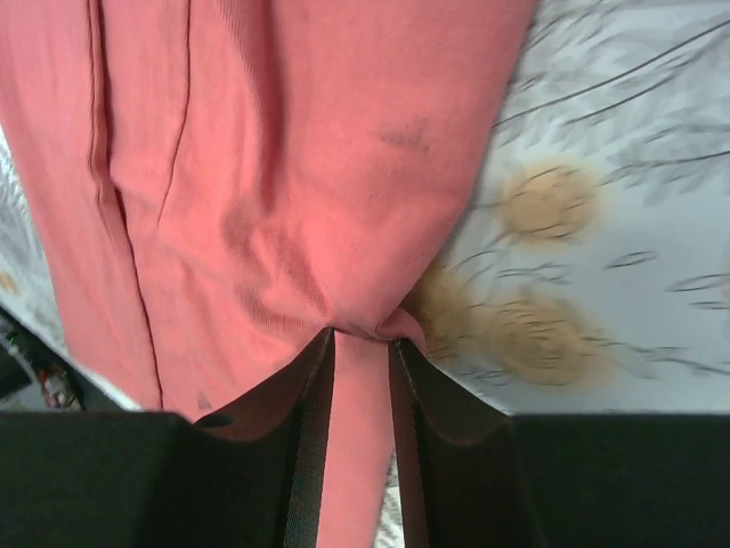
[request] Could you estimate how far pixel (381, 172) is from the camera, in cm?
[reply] 11.9
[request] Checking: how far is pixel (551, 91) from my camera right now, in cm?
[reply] 9.3
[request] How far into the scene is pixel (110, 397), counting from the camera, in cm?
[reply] 40.2
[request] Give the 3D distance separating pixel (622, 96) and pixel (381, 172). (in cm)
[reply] 5.7
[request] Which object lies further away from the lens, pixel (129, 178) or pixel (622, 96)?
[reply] pixel (129, 178)
